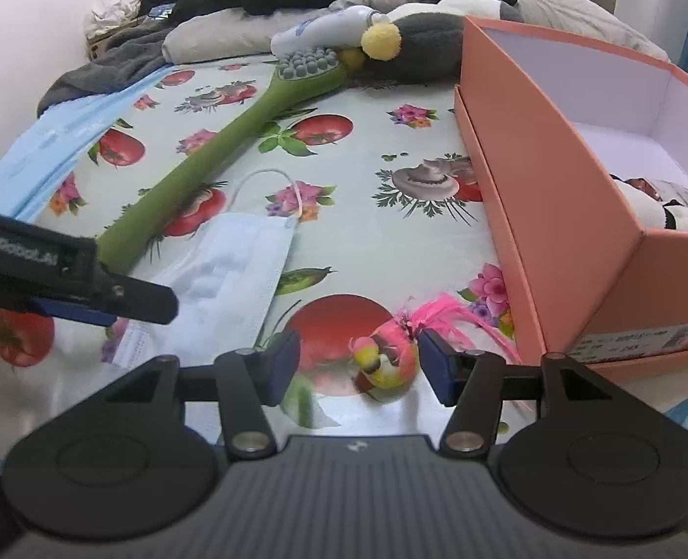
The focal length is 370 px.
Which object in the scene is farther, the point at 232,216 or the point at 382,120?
the point at 382,120

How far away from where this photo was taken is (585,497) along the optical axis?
3.9 centimetres

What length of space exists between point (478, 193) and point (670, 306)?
0.200m

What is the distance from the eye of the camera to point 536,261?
0.174m

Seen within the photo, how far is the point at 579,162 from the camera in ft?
0.401

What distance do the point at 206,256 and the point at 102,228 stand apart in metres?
0.131

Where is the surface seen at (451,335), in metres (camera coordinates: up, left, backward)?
(-0.033, -0.062, -0.206)

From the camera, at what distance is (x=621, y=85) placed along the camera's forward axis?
12.02 inches

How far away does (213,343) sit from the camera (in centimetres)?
21.5

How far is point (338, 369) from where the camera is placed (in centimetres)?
20.1

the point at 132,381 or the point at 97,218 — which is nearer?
the point at 132,381

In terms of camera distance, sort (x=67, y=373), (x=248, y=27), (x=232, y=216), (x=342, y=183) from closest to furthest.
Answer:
(x=67, y=373) < (x=232, y=216) < (x=342, y=183) < (x=248, y=27)

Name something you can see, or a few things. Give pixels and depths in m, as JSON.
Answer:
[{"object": "panda plush", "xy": [668, 216], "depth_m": 0.163}, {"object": "yellow pompom", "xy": [381, 41], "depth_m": 0.362}, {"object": "orange box", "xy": [549, 201], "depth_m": 0.155}]

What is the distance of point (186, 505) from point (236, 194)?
11.80 inches

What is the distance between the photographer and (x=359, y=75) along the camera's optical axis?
1.504ft

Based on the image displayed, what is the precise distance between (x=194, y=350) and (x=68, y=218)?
0.635 ft

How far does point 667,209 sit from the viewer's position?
166 mm

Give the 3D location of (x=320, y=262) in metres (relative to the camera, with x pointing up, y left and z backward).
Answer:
(0.012, 0.016, -0.254)
